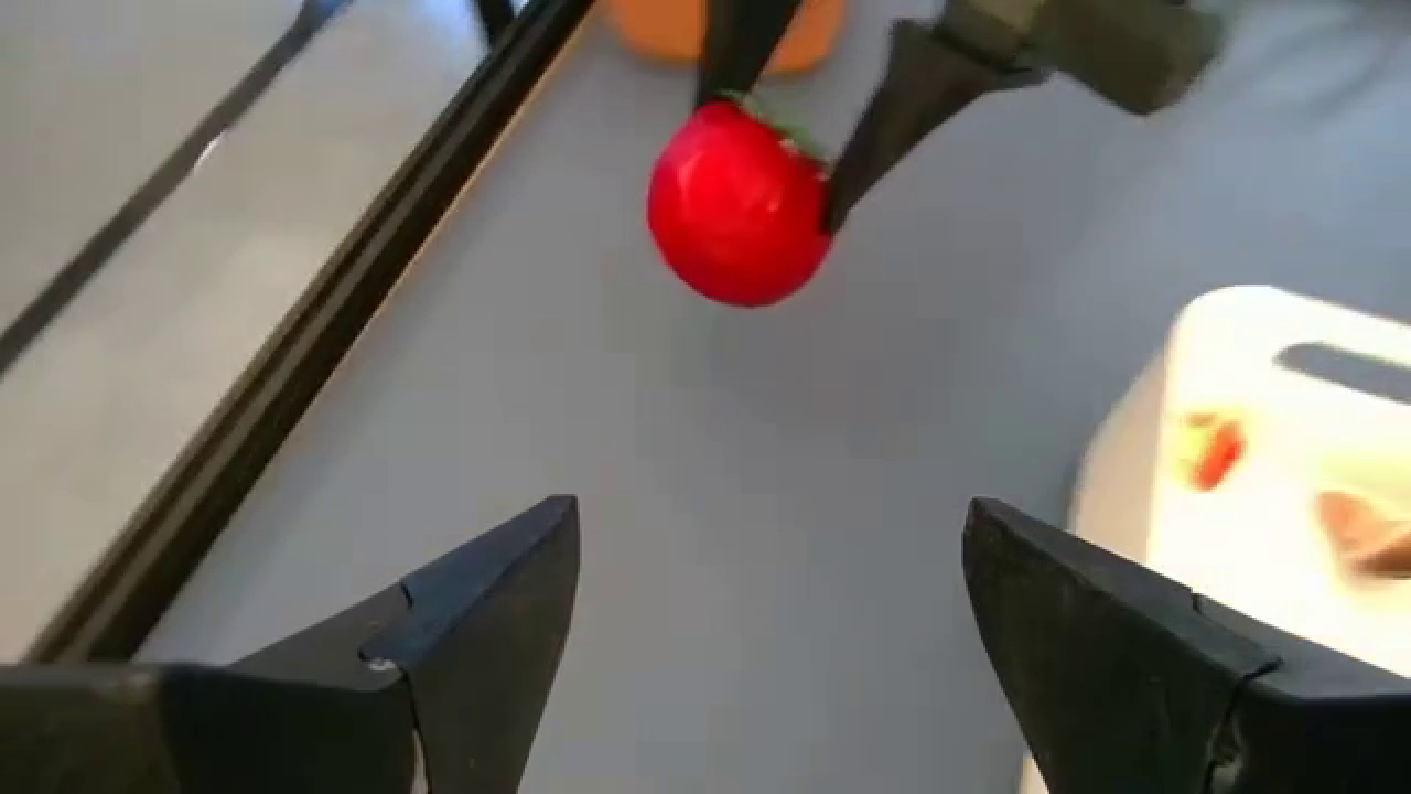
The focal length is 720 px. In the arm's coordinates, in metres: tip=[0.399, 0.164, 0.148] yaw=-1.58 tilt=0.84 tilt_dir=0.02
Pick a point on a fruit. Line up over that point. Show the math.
Fruit: at (741, 204)
Where the gripper would land: (760, 674)
Gap right in the picture ≈ -0.002 m
Gap up in the picture ≈ 0.127 m
Picture right, in the arm's axes = (cos(yaw), sin(yaw)) = (cos(-1.58), sin(-1.58)) = (-0.009, -1.000)
Picture up, in the arm's axes = (-sin(yaw), cos(yaw)) = (1.000, -0.009)
Move = gap right · picture right + gap up · picture up = -0.002 · (-0.009, -1.000) + 0.127 · (1.000, -0.009) = (0.127, 0.001) m
New position = tip + move = (0.399, 0.164) + (0.127, 0.001) = (0.526, 0.165) m
Distance to move = √(0.127² + 0.001²) = 0.127 m
Lined up before the move (within 0.02 m)? 0.127 ≥ 0.02, so no
